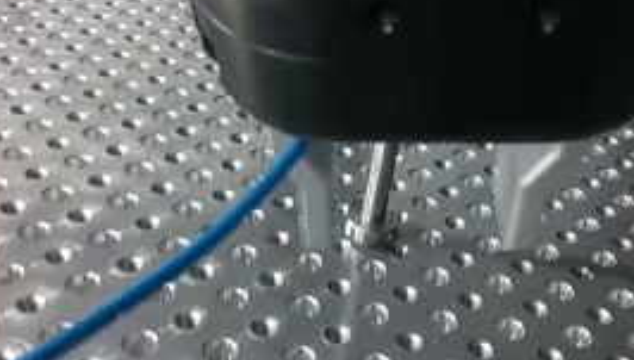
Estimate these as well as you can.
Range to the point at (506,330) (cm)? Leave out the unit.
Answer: 20.7
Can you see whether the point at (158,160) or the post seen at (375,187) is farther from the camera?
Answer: point at (158,160)
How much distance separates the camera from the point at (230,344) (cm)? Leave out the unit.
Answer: 18.9
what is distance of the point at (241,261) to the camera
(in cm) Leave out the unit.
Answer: 22.2
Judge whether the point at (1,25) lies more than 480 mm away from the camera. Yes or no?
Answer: no
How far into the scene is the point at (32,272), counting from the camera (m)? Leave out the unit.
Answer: 0.204
